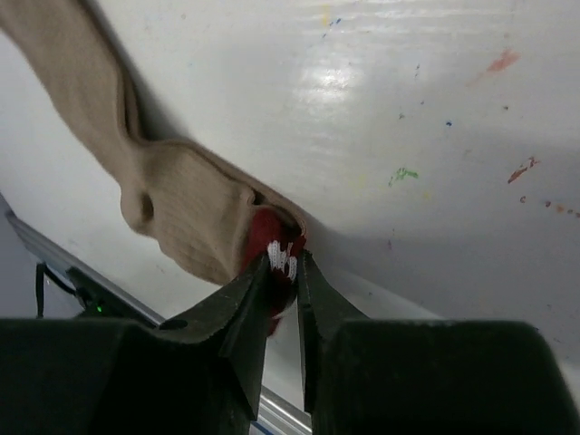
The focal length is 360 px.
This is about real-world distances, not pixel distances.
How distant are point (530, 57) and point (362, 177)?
56 mm

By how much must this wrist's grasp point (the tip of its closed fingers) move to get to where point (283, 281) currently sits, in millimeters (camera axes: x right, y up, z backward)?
(0, -8, 7)

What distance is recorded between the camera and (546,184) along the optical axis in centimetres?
8.8

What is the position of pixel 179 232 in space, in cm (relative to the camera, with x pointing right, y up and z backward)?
(-6.5, -0.9, -19.7)

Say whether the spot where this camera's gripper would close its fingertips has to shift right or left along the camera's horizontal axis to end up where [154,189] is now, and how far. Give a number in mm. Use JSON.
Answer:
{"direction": "left", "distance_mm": 69}

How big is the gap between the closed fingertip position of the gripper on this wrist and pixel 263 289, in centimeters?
3.5

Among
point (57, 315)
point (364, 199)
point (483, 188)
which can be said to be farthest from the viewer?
point (57, 315)

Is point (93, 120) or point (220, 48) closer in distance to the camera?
point (220, 48)

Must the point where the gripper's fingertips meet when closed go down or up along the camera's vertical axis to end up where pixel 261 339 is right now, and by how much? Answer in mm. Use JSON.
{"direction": "down", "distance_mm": 20}

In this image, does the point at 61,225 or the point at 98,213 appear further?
the point at 61,225

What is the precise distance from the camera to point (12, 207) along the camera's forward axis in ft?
1.685

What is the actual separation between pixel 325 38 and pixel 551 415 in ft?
0.325

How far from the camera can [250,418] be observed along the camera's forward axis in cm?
9.2

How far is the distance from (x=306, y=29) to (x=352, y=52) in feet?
0.053

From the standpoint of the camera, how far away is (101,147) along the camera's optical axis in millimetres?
195

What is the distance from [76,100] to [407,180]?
0.576 feet

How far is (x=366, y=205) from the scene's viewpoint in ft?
0.409

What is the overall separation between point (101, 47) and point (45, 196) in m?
0.285

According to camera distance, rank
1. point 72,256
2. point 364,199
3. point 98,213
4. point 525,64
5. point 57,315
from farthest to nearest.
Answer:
point 57,315, point 72,256, point 98,213, point 364,199, point 525,64

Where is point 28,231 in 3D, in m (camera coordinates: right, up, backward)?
(-0.398, -0.024, -0.522)

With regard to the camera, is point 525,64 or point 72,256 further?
point 72,256

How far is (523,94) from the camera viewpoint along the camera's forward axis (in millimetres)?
80

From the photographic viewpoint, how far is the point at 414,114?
3.85 inches

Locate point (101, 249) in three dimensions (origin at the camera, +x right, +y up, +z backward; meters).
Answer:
(-0.195, -0.034, -0.353)

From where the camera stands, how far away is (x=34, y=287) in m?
0.620

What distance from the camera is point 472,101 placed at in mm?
87

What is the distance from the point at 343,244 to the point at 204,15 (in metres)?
0.097
